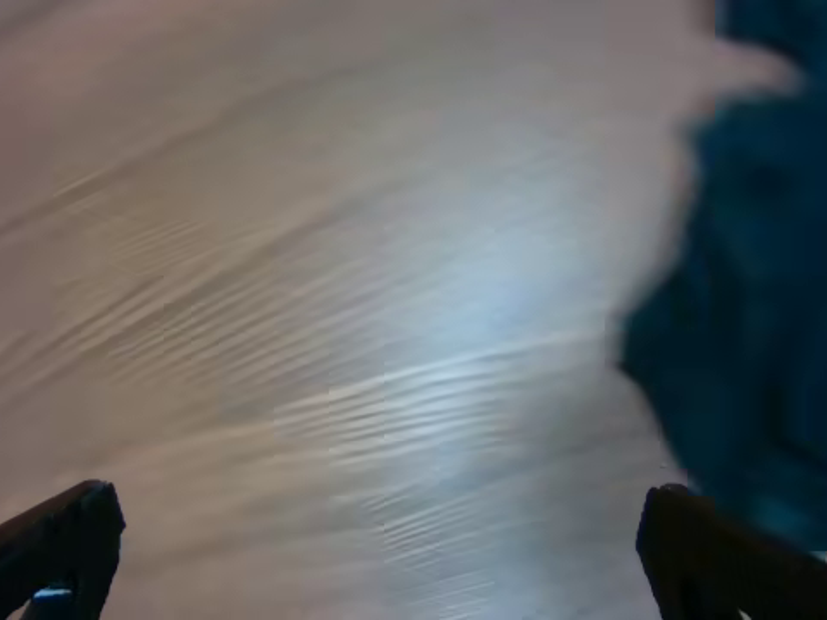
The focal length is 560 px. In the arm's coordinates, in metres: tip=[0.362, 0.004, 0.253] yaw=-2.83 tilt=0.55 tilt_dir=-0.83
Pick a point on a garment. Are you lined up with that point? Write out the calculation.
Garment: at (781, 345)
Spot straight below the gripper: (483, 391)
Offset right in the image ≈ 0.165 m
Offset up in the image ≈ 0.030 m
Image right, in the arm's axes = (cos(yaw), sin(yaw)) = (cos(-2.83), sin(-2.83)) = (-0.952, -0.307)
Image up, in the arm's axes = (-sin(yaw), cos(yaw)) = (0.307, -0.952)
Move = offset right · image right + offset up · image up = 0.165 · (-0.952, -0.307) + 0.030 · (0.307, -0.952) = (-0.148, -0.079) m
Target = tip + move = (0.362, 0.004) + (-0.148, -0.079) = (0.214, -0.075) m
Distance to move = √((-0.148)² + (-0.079)²) = 0.168 m
Lined up (within 0.02 m)? 0.168 ≥ 0.02, so no
